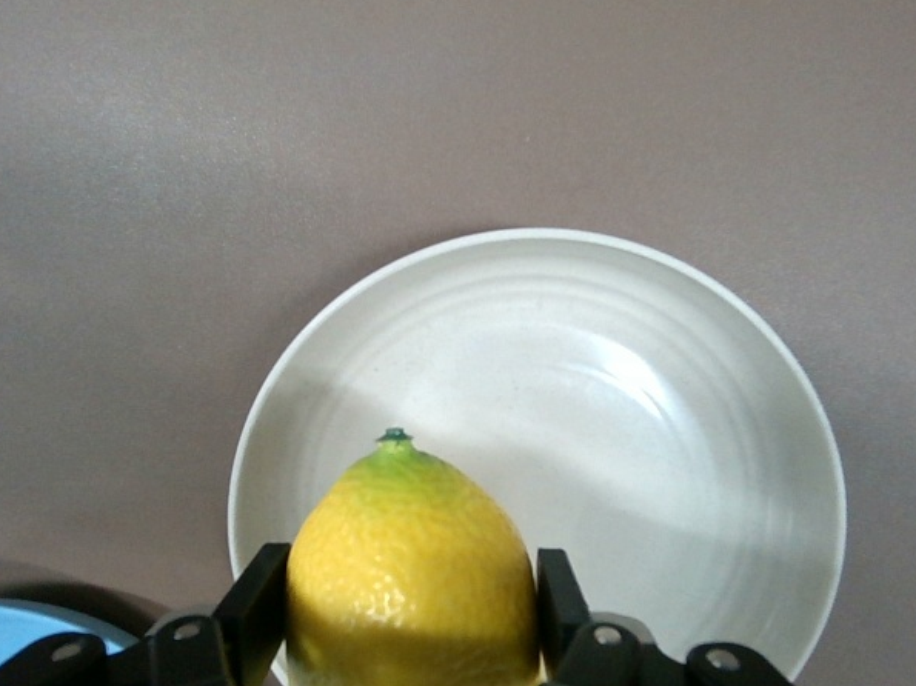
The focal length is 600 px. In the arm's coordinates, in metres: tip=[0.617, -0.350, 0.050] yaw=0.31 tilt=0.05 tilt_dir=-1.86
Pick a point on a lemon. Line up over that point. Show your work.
Lemon: at (411, 582)
Where the gripper would land: (413, 590)
Offset right in the picture ≈ 0.004 m
Offset up in the picture ≈ 0.022 m
Picture right, in the arm's axes = (cos(yaw), sin(yaw)) = (cos(0.31), sin(0.31)) = (0.952, 0.305)
Picture up, in the arm's axes = (-sin(yaw), cos(yaw)) = (-0.305, 0.952)
Move = offset right × picture right + offset up × picture up = 0.004 × (0.952, 0.305) + 0.022 × (-0.305, 0.952) = (-0.003, 0.022) m
New position = tip + move = (0.617, -0.350) + (-0.003, 0.022) = (0.614, -0.328) m
Distance to move = √((-0.003)² + 0.022²) = 0.022 m
Already lined up (within 0.02 m)? 0.022 ≥ 0.02, so no
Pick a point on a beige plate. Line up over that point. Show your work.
Beige plate: at (647, 389)
Where the gripper would land: (413, 590)
Offset right in the picture ≈ 0.077 m
Offset up in the picture ≈ 0.047 m
Picture right, in the arm's axes = (cos(yaw), sin(yaw)) = (cos(0.31), sin(0.31)) = (0.952, 0.305)
Picture up, in the arm's axes = (-sin(yaw), cos(yaw)) = (-0.305, 0.952)
Move = offset right × picture right + offset up × picture up = 0.077 × (0.952, 0.305) + 0.047 × (-0.305, 0.952) = (0.059, 0.068) m
New position = tip + move = (0.617, -0.350) + (0.059, 0.068) = (0.676, -0.282) m
Distance to move = √(0.059² + 0.068²) = 0.090 m
Already lined up (within 0.02 m)? 0.090 ≥ 0.02, so no
